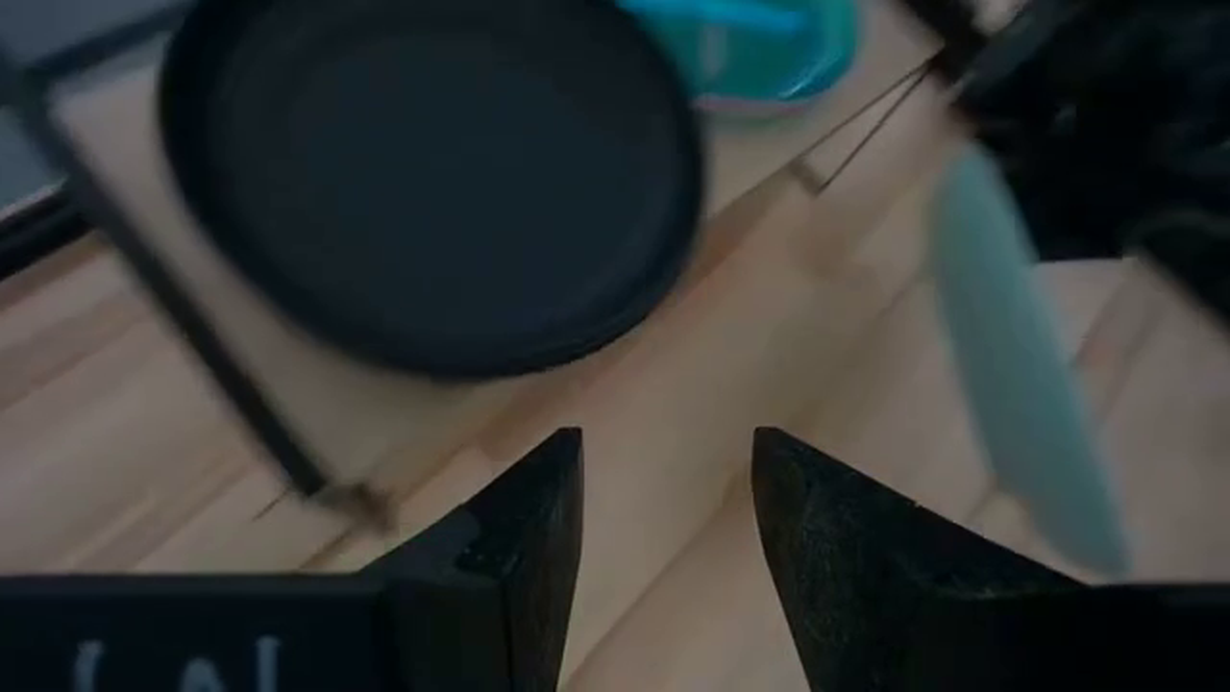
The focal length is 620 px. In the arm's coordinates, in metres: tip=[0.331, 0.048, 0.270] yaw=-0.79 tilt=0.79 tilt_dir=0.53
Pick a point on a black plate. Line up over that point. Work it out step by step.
Black plate: pixel (433, 173)
Going straight down, the gripper lands at: (522, 572)
Gap right in the image ≈ -0.059 m
Gap up in the image ≈ 0.131 m
Image right, in the arm's axes = (cos(yaw), sin(yaw)) = (cos(-0.79), sin(-0.79)) = (0.704, -0.710)
Image up, in the arm's axes = (-sin(yaw), cos(yaw)) = (0.710, 0.704)
Move = gap right * image right + gap up * image up = -0.059 * (0.704, -0.710) + 0.131 * (0.710, 0.704) = (0.051, 0.134) m
Goal = tip + move = (0.331, 0.048) + (0.051, 0.134) = (0.382, 0.182) m
Length of the move = sqrt(0.051^2 + 0.134^2) = 0.143 m
Lined up before the move (within 0.02 m)? 0.143 >= 0.02, so no
